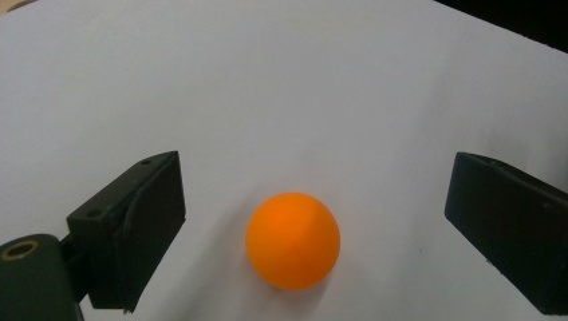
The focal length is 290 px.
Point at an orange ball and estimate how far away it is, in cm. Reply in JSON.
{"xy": [292, 241], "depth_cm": 11.0}
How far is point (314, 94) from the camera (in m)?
0.203
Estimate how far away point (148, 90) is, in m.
0.184
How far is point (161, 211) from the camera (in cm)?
8.2
